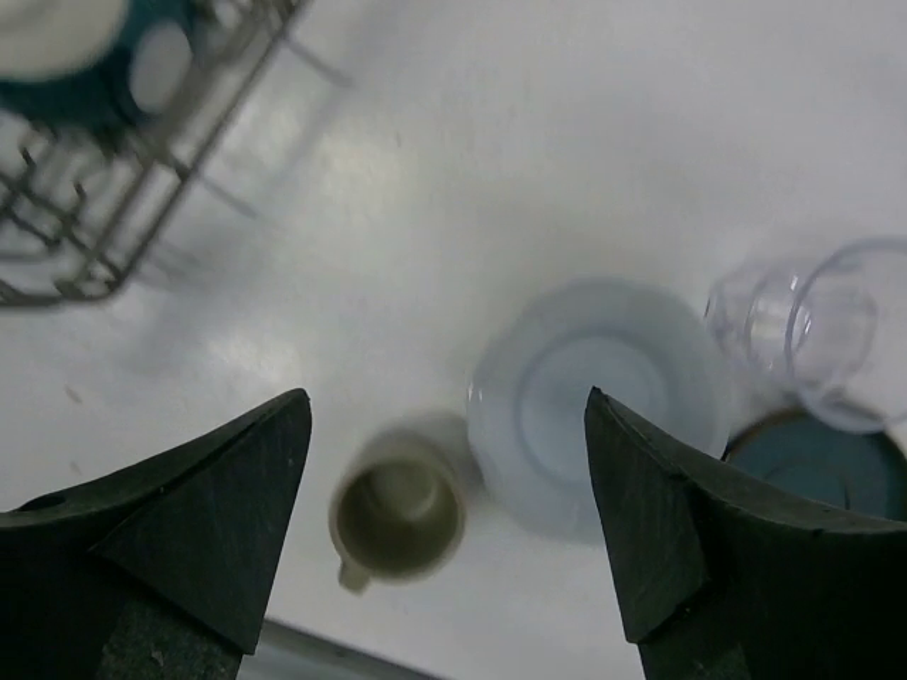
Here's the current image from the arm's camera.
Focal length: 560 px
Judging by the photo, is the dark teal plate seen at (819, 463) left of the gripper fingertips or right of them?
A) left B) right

B)

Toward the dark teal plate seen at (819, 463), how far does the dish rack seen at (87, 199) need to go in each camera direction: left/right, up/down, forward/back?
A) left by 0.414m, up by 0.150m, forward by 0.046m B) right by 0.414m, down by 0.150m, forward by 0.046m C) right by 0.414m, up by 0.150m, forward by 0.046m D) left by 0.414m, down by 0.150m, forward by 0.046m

B)

